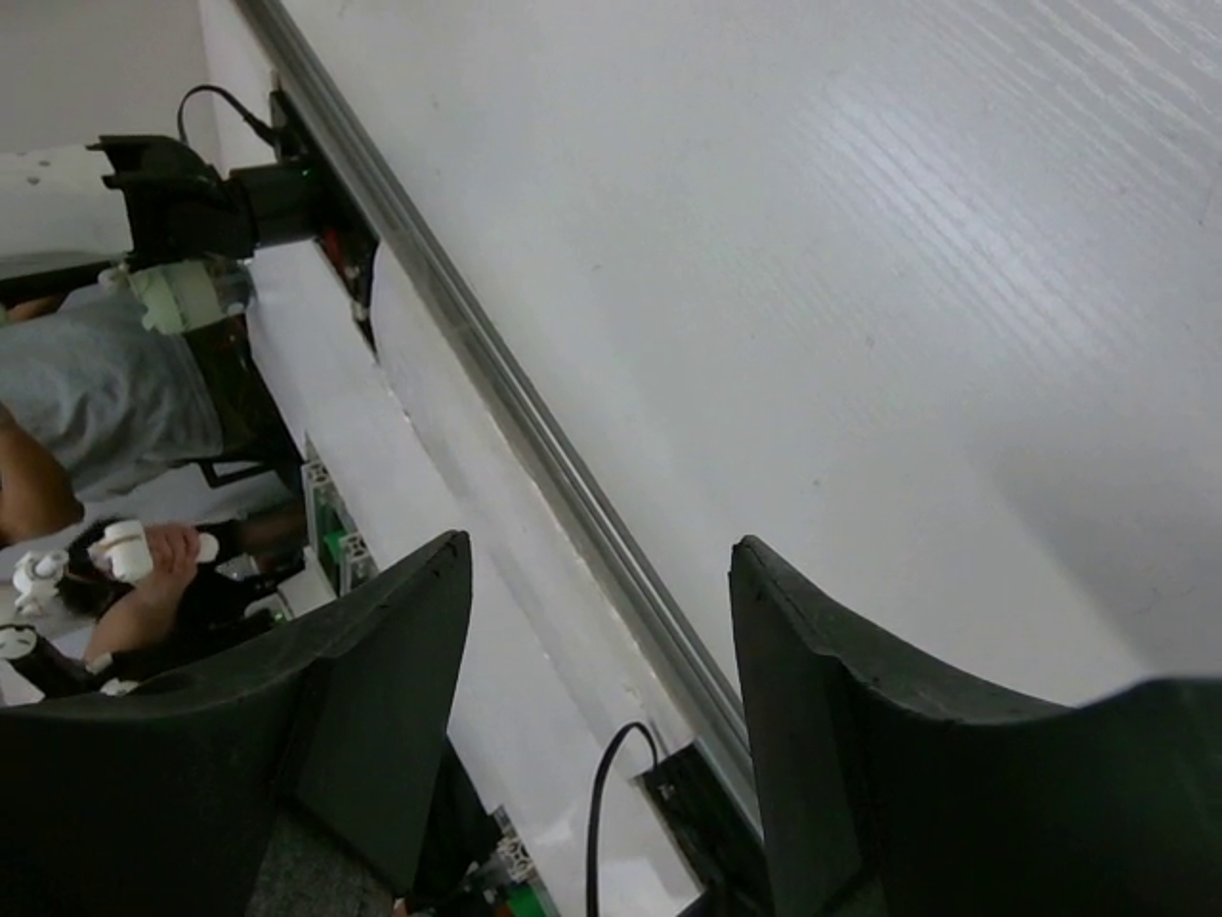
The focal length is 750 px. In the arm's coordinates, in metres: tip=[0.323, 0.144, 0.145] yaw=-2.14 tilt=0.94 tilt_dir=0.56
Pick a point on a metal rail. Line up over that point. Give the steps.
Metal rail: at (655, 616)
Going straight down, the gripper lands at: (960, 380)
Error right in the image ≈ -0.140 m
Error up in the image ≈ -0.194 m
Image right, in the arm's axes = (cos(yaw), sin(yaw)) = (cos(-2.14), sin(-2.14)) = (-0.539, -0.842)
Image up, in the arm's axes = (-sin(yaw), cos(yaw)) = (0.842, -0.539)
Move = error right × image right + error up × image up = -0.140 × (-0.539, -0.842) + (-0.194) × (0.842, -0.539) = (-0.088, 0.222) m
Goal = tip + move = (0.323, 0.144) + (-0.088, 0.222) = (0.235, 0.366) m
Length of the move = √((-0.088)² + 0.222²) = 0.239 m
Lined up before moving (within 0.02 m)? 0.239 ≥ 0.02, so no
